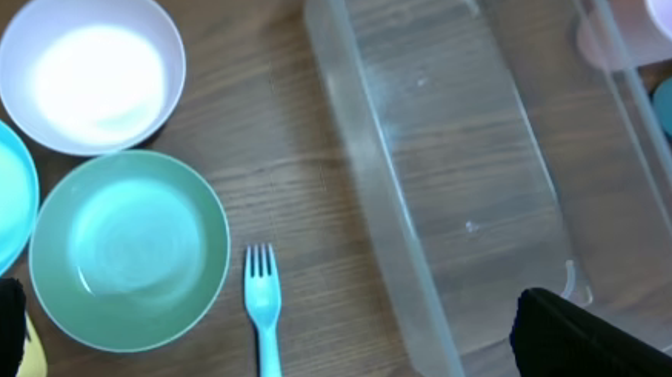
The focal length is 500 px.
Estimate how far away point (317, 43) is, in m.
0.383
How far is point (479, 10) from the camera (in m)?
0.437
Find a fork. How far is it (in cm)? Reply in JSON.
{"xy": [263, 294], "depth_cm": 34.9}
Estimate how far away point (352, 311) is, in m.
0.362
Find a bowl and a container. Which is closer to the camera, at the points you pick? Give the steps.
Bowl: pixel (131, 242), depth ~ 34.7 cm
Container: pixel (520, 186), depth ~ 40.4 cm
Depths: 34.7 < 40.4
Closer to the camera: bowl
